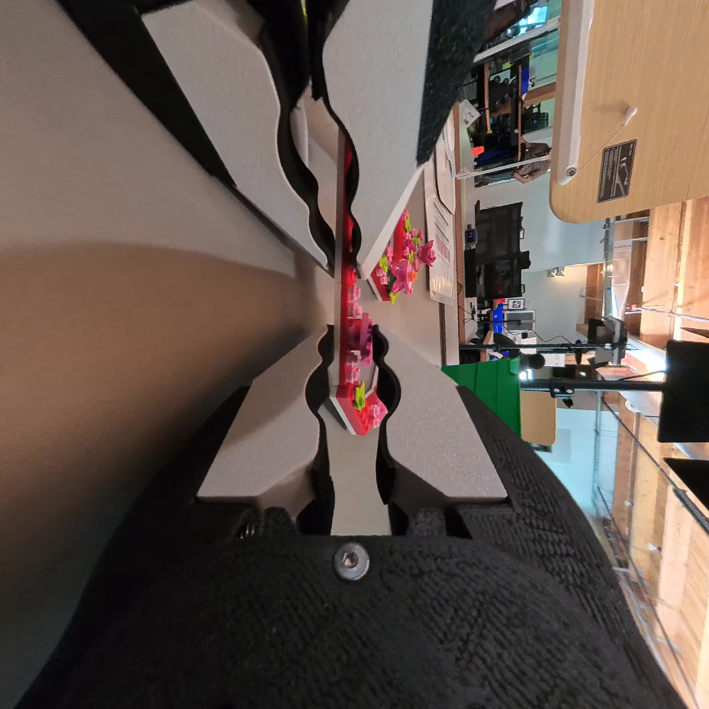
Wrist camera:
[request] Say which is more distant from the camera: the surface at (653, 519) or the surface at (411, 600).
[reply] The surface at (653, 519).
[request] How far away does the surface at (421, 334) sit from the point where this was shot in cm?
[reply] Roughly 35.2 cm.
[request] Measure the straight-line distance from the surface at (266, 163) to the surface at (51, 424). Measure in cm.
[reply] Roughly 8.8 cm.
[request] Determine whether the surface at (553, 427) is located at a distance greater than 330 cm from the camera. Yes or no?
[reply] No.
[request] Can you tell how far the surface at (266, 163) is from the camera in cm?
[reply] Roughly 9.2 cm.
